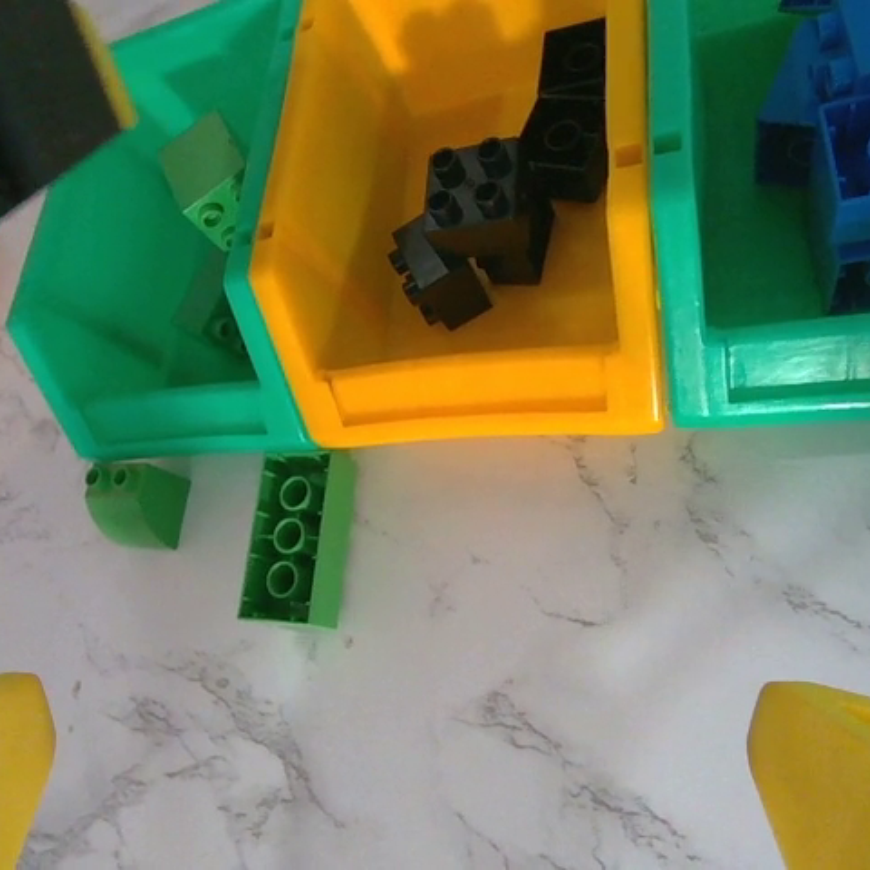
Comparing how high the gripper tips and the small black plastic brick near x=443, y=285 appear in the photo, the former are lower.
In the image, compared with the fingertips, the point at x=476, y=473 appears higher.
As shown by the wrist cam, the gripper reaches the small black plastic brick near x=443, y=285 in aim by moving up.
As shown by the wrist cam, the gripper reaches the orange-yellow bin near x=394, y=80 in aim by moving up.
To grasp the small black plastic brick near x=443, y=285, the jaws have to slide right.
